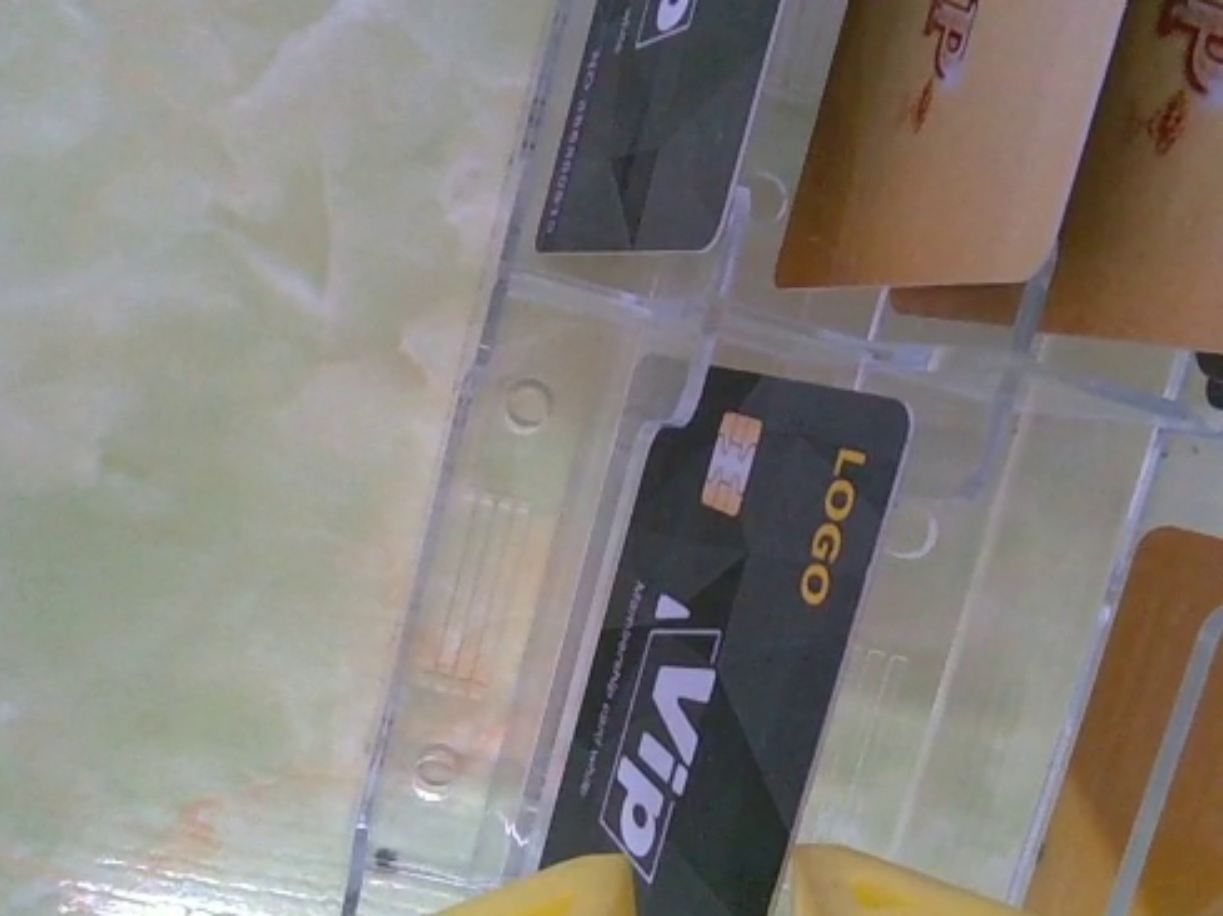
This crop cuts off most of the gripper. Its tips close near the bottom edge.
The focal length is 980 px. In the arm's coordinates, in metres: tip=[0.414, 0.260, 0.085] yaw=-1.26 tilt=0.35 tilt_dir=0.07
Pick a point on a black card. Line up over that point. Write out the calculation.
Black card: at (739, 636)
Spot straight below the gripper: (701, 835)
Gap right in the image ≈ 0.006 m
Gap up in the image ≈ 0.021 m
Image right, in the arm's axes = (cos(yaw), sin(yaw)) = (cos(-1.26), sin(-1.26)) = (0.306, -0.952)
Image up, in the arm's axes = (-sin(yaw), cos(yaw)) = (0.952, 0.306)
Move = gap right * image right + gap up * image up = 0.006 * (0.306, -0.952) + 0.021 * (0.952, 0.306) = (0.022, 0.001) m
Target = tip + move = (0.414, 0.260) + (0.022, 0.001) = (0.436, 0.261) m
Length of the move = sqrt(0.022^2 + 0.001^2) = 0.022 m
Lined up before the move (within 0.02 m)? 0.022 >= 0.02, so no
